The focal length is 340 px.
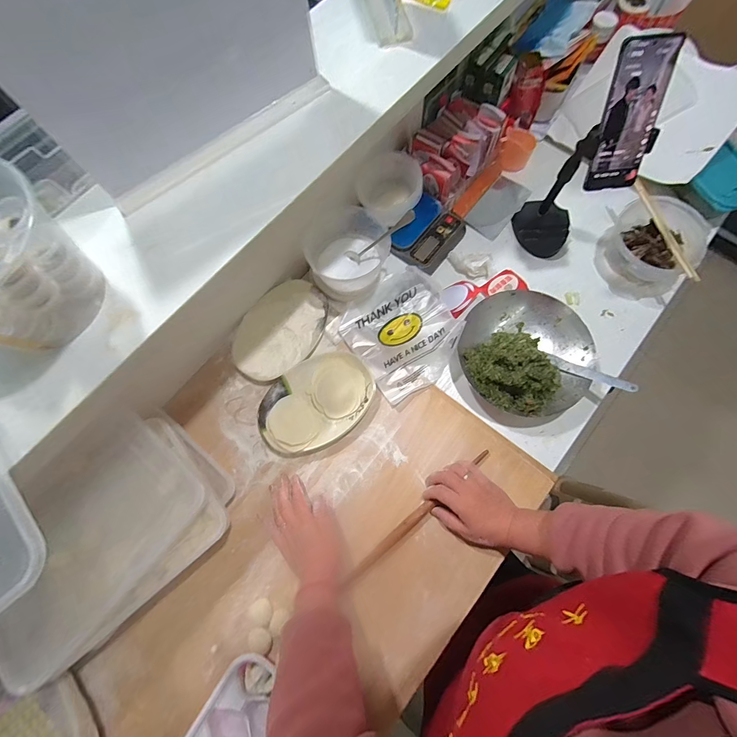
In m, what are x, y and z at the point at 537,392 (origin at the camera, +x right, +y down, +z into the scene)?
(0.277, 0.040, 0.562)

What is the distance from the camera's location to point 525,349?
0.56 metres

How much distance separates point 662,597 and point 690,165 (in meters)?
0.83

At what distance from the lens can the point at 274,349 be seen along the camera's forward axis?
61.6cm

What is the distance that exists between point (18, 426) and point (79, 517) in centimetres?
20.4

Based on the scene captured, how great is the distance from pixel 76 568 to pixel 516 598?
28.23 inches

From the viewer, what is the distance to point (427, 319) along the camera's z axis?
0.65m

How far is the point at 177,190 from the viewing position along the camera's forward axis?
0.40 metres

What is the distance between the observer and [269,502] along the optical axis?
21.50 inches

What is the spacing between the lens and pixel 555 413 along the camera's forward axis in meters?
0.55

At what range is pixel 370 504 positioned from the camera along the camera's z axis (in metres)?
0.54

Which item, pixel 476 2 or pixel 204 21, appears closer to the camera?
pixel 204 21

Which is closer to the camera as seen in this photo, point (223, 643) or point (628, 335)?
point (223, 643)

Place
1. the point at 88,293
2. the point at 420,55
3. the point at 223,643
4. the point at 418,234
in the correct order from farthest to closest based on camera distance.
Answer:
the point at 418,234, the point at 223,643, the point at 420,55, the point at 88,293

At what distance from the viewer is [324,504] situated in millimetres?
516

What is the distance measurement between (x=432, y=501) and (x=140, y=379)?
46.6 cm

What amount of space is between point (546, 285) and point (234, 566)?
731 mm

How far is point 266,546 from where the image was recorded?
533mm

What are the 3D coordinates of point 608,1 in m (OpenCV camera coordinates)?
(0.540, -0.823, 0.777)

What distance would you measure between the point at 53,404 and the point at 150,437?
132 millimetres

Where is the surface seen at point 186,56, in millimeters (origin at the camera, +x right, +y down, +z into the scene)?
(-201, -344, 383)

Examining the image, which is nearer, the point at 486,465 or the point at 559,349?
the point at 486,465

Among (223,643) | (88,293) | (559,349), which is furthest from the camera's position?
(559,349)
